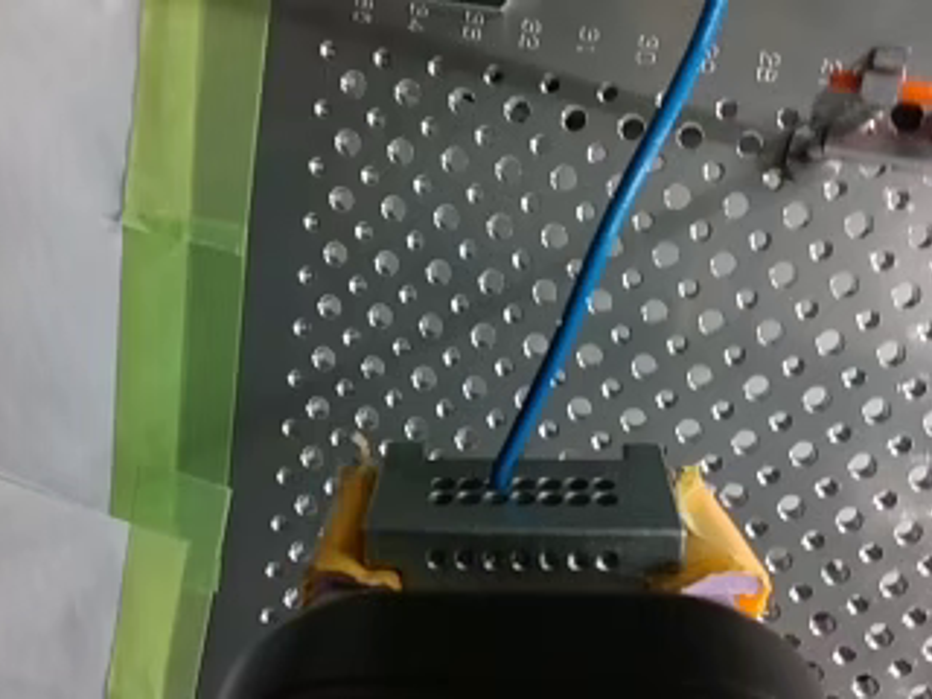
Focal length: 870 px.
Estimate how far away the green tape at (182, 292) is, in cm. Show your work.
Real span ≈ 5.0 cm
Opposite edges: (117, 343), (236, 353)
Span in pixels = √((236 − 117)² + (353 − 343)²) = 119 px
Distance = focal length × real span ÷ span in pixels = 870 × 5.0 ÷ 119 = 36.6 cm
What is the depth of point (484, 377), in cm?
32.6
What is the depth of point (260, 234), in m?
0.330
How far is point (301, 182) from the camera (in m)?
0.324
